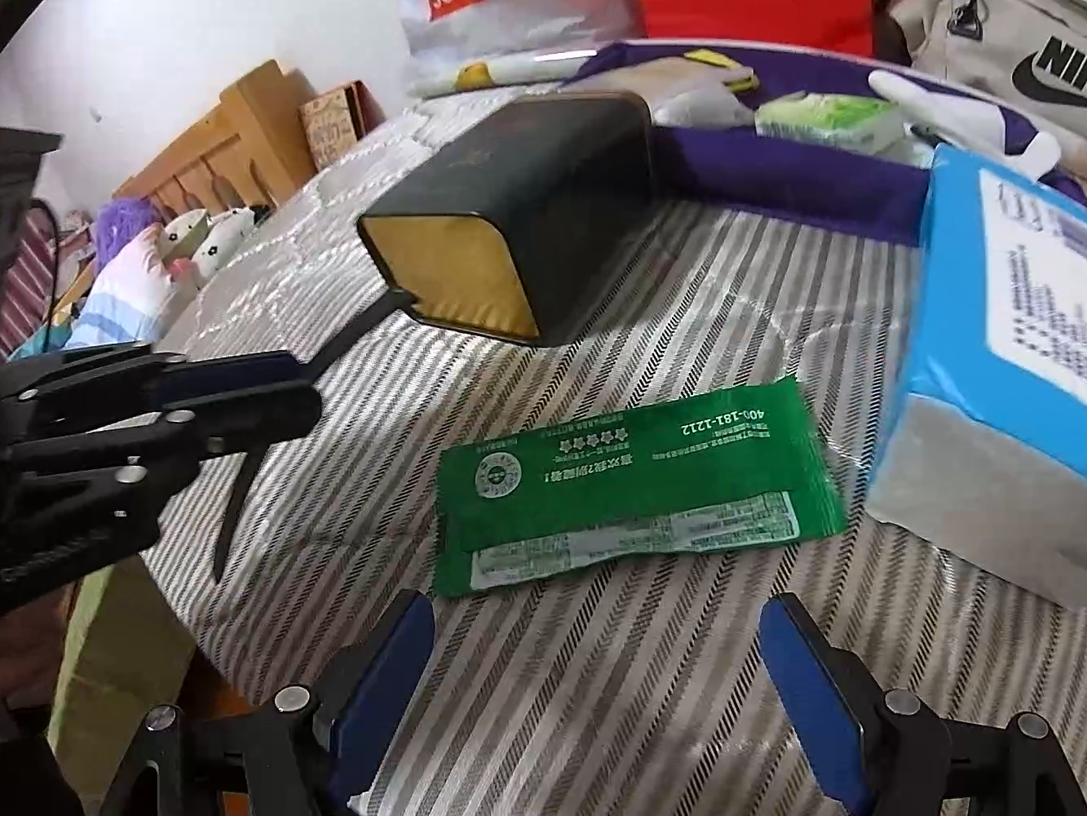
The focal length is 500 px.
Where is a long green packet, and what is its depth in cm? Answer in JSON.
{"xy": [716, 471], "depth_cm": 14.9}
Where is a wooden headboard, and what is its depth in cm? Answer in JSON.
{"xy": [262, 150], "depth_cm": 65.4}
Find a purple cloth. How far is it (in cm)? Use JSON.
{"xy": [824, 187], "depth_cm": 18.5}
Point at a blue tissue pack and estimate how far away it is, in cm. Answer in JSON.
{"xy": [1024, 452], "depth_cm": 7.6}
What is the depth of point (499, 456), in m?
0.17
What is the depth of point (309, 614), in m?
0.15
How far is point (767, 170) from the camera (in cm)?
19.1
